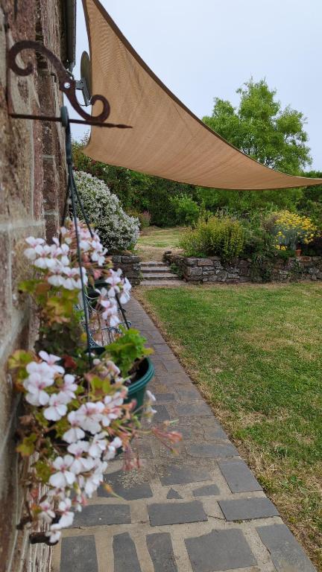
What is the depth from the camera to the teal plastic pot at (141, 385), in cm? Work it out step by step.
Edges: (151, 362), (135, 409)
Actual span across the view ≈ 13.8 cm
Span in the image = √((151 − 135)² + (409 − 362)²) = 50 px
Focal length ≈ 360 px
Depth = focal length × actual span / span in the image = 360 × 13.8 / 50 = 99.4 cm
